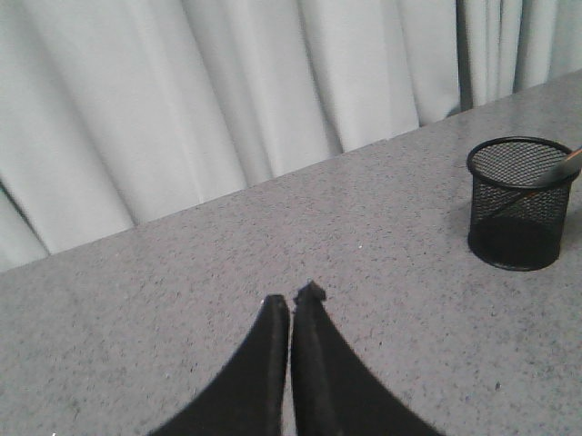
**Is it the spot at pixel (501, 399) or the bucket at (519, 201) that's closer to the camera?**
spot at pixel (501, 399)

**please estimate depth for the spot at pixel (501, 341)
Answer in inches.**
14

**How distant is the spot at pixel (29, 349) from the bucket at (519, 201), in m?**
0.47

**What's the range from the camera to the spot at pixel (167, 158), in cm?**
55

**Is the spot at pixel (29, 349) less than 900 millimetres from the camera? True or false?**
true

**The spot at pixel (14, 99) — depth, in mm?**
457

